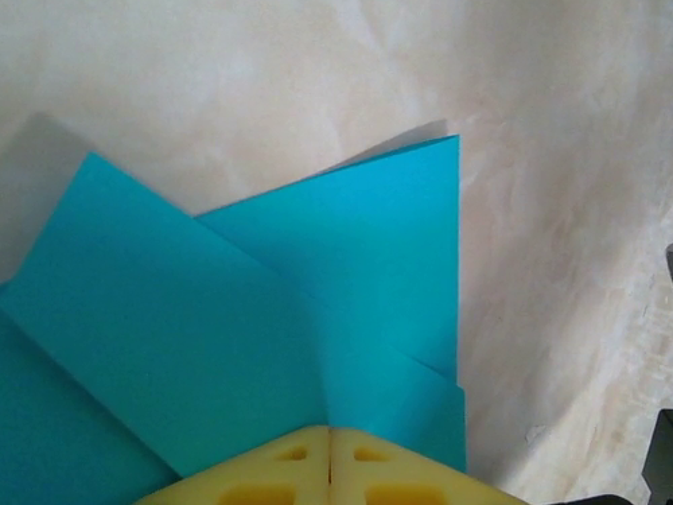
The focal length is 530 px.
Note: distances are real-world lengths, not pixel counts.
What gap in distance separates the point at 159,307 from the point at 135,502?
2.6 centimetres

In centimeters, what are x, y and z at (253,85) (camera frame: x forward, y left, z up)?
(7.0, 1.1, 2.2)

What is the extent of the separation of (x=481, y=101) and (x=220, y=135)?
64 millimetres

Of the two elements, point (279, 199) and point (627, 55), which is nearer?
point (279, 199)

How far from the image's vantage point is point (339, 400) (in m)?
0.091

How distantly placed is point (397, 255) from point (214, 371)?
0.134ft

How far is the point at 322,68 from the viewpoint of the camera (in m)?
0.078

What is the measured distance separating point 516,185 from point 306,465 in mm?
85

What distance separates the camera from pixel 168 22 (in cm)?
6.0

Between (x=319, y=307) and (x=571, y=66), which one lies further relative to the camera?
(x=571, y=66)

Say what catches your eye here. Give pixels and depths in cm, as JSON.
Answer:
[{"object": "blue paper", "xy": [172, 325], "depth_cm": 6.5}, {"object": "table", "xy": [240, 42], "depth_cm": 6.7}]

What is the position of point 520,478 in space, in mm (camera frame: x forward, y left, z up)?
(172, -60, -74)

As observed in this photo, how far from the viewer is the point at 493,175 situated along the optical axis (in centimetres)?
12.0

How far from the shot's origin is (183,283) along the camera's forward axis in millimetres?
65

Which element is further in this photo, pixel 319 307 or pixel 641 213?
pixel 641 213

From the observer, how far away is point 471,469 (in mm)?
144

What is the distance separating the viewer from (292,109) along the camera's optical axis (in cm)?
7.5

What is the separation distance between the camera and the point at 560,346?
6.88 inches
